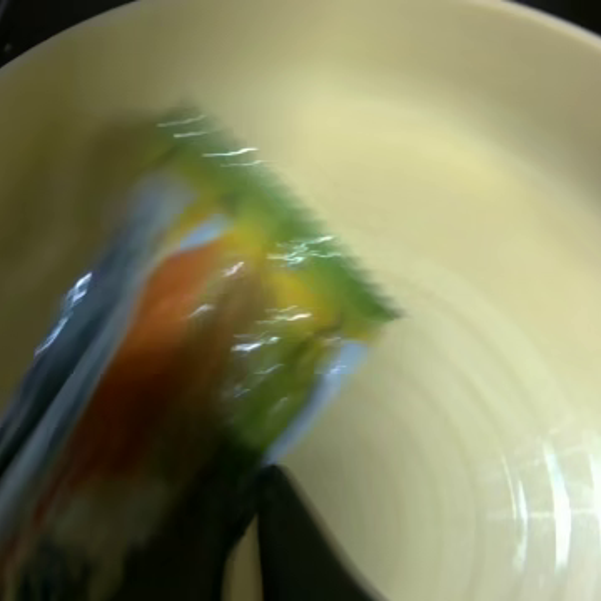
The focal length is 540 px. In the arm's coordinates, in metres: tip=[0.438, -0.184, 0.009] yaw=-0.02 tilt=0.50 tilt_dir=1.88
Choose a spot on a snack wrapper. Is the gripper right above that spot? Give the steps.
Snack wrapper: pixel (224, 316)
Going straight down, the gripper lands at: (237, 483)
Gap right in the image ≈ -0.003 m
Gap up in the image ≈ 0.031 m
Image right, in the arm's axes = (cos(yaw), sin(yaw)) = (cos(-0.02), sin(-0.02)) = (1.000, -0.020)
Image up, in the arm's axes = (-sin(yaw), cos(yaw)) = (0.020, 1.000)
Move = gap right * image right + gap up * image up = -0.003 * (1.000, -0.020) + 0.031 * (0.020, 1.000) = (-0.002, 0.031) m
Goal = tip + move = (0.438, -0.184) + (-0.002, 0.031) = (0.436, -0.153) m
Distance to move = sqrt((-0.002)^2 + 0.031^2) = 0.031 m
Lined up (within 0.02 m)? 0.031 >= 0.02, so no
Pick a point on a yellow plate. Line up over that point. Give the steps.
Yellow plate: pixel (525, 464)
Going straight down, the gripper lands at: (237, 483)
Gap right in the image ≈ 0.052 m
Gap up in the image ≈ 0.004 m
Image right, in the arm's axes = (cos(yaw), sin(yaw)) = (cos(-0.02), sin(-0.02)) = (1.000, -0.020)
Image up, in the arm's axes = (-sin(yaw), cos(yaw)) = (0.020, 1.000)
Move = gap right * image right + gap up * image up = 0.052 * (1.000, -0.020) + 0.004 * (0.020, 1.000) = (0.052, 0.003) m
Goal = tip + move = (0.438, -0.184) + (0.052, 0.003) = (0.490, -0.181) m
Distance to move = sqrt(0.052^2 + 0.003^2) = 0.052 m
Lined up already (within 0.02 m)? 0.052 >= 0.02, so no
